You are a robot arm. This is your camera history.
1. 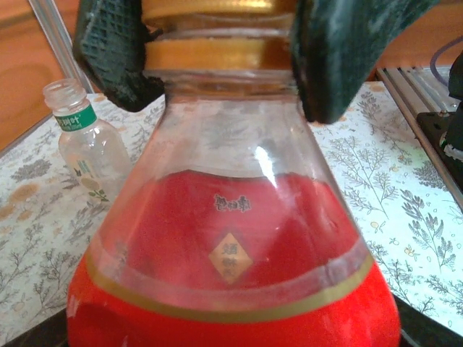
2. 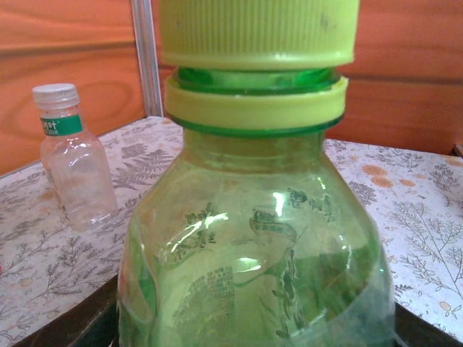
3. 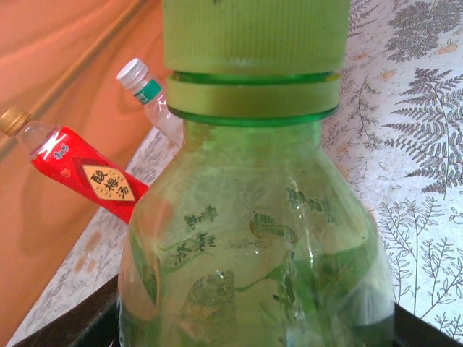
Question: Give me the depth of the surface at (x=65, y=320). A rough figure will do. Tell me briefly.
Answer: Roughly 61 millimetres.

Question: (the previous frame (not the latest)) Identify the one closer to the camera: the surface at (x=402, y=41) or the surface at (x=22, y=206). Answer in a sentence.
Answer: It looks like the surface at (x=22, y=206) is nearer.

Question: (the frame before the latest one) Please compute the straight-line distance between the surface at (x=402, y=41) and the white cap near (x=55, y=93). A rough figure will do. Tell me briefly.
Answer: About 572 millimetres, straight-line.

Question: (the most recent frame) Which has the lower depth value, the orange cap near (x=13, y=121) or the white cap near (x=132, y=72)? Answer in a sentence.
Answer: It looks like the orange cap is nearer.

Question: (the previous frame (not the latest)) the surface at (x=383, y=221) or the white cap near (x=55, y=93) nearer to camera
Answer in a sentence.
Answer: It looks like the white cap near (x=55, y=93) is nearer.

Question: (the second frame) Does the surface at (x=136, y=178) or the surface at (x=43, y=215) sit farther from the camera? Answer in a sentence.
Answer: The surface at (x=136, y=178) is further away.

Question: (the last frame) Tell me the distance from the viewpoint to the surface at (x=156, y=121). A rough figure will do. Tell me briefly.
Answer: 394 millimetres, roughly.

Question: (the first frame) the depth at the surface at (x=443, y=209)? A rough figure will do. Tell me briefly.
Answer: About 314 millimetres from the camera.

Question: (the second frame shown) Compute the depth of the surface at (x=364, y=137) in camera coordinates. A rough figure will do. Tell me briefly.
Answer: Roughly 612 millimetres.

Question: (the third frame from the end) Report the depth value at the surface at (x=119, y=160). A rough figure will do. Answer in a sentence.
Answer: It's roughly 358 millimetres from the lens.

